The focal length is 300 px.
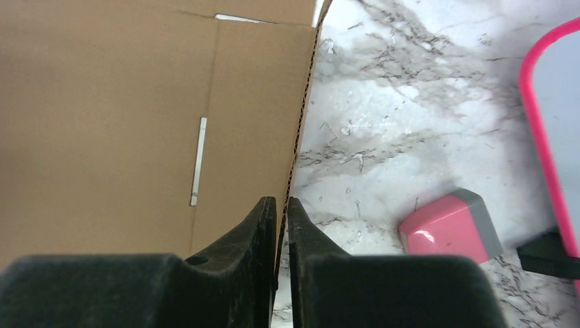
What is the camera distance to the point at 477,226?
178mm

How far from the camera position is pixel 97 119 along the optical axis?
189 mm

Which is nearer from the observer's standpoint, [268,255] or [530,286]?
[268,255]

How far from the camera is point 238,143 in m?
0.192

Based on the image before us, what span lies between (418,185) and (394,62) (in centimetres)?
8.1

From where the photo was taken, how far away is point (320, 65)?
184 mm

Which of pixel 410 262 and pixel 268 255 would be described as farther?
pixel 268 255

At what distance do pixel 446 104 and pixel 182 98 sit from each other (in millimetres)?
168

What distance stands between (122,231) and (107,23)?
13.5 cm

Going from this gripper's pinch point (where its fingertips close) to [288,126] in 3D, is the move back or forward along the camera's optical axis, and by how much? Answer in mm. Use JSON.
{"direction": "forward", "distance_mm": 41}

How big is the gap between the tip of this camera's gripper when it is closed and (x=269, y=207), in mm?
25

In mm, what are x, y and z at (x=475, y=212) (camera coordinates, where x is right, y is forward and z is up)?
(110, 177, -28)

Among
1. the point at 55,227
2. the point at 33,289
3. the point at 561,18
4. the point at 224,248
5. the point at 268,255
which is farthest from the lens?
the point at 55,227

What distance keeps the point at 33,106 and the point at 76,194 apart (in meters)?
0.061

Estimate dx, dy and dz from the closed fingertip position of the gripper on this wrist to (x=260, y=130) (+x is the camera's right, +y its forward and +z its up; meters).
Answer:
(-0.015, 0.041, 0.042)

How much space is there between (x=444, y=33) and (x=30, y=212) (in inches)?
11.62

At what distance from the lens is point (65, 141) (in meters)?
0.192

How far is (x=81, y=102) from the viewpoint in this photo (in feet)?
0.616

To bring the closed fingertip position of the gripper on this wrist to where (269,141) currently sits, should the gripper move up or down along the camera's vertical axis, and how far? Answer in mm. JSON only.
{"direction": "up", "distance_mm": 34}

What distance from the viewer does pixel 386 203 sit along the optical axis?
0.199 metres

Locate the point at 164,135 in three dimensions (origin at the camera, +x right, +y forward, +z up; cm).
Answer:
(-8.2, 19.1, 2.0)

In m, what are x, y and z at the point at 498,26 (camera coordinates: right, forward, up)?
(0.127, 0.180, 0.085)

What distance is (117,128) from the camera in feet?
0.625

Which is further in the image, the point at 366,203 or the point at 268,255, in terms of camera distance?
the point at 366,203

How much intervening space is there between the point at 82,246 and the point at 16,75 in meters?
0.118

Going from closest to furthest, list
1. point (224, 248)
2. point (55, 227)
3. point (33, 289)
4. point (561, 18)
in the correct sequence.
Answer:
point (33, 289)
point (224, 248)
point (561, 18)
point (55, 227)

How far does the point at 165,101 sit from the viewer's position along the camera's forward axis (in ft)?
0.615
